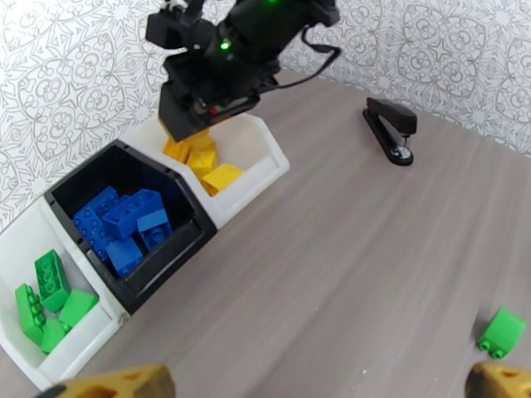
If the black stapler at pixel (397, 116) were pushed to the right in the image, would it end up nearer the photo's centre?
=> no
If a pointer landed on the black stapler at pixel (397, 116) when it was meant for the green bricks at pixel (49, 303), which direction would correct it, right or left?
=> left
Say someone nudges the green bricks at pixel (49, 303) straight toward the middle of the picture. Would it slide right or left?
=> right
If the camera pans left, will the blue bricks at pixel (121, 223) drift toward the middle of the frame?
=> yes
